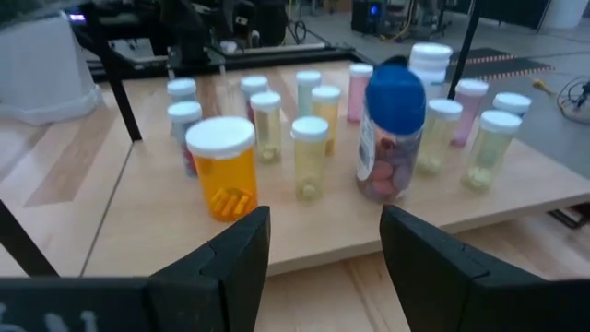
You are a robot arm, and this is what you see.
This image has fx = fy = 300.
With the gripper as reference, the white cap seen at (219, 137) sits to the left.
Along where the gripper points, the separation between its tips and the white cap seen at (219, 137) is 9.5 cm.
